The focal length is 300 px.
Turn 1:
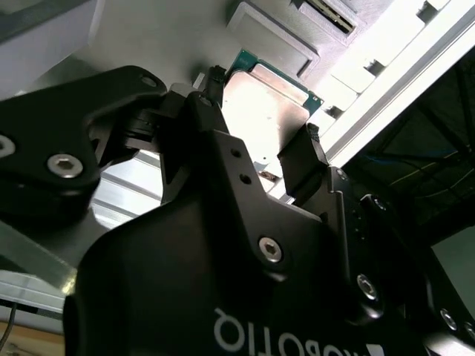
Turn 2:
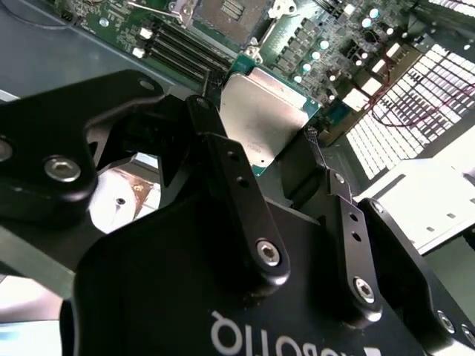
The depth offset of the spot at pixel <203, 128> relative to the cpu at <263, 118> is -5.1 cm.
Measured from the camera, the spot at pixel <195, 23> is 28.5 cm away.
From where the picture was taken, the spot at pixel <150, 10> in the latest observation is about 27.7 cm away.
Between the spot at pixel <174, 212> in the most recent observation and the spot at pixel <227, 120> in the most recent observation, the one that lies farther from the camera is the spot at pixel <227, 120> in the most recent observation.
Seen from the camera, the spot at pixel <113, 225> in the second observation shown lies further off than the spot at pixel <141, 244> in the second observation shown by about 41.1 cm.
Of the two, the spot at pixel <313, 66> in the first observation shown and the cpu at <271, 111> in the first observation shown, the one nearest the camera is the cpu at <271, 111> in the first observation shown.
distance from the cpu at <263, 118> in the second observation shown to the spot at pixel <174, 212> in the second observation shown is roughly 9.0 cm
